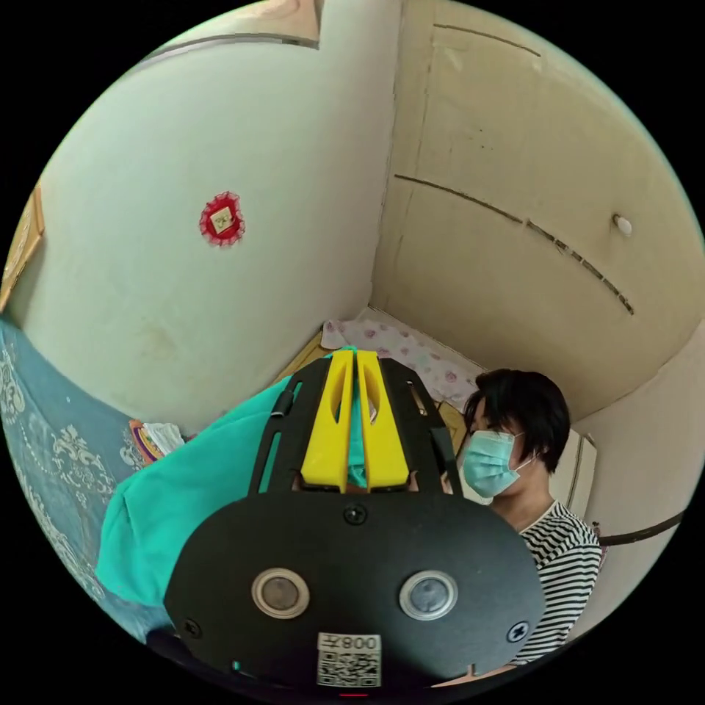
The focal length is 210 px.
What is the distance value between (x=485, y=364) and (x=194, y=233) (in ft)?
10.551

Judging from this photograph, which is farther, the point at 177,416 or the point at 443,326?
the point at 443,326

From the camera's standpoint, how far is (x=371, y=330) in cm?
251.9

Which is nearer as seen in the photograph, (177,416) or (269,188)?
(269,188)

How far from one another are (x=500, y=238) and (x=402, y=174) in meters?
1.079

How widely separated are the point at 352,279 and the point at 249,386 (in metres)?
1.709

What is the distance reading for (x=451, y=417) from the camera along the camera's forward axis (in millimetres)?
2079

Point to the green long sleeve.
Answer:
[183,507]

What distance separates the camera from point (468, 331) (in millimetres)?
2325

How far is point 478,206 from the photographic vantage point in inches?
50.99

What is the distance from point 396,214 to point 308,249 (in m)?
1.023

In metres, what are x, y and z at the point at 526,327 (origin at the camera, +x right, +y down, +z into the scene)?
(1.804, -0.315, 1.748)

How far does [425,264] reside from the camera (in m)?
2.063

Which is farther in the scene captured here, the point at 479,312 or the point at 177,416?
the point at 479,312

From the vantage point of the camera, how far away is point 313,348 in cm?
246.1

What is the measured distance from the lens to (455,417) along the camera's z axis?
2089 mm

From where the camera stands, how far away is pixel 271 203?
3.577 feet

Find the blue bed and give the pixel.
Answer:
(36, 440)

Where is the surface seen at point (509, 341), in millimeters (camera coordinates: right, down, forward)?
(1768, -182, 2009)
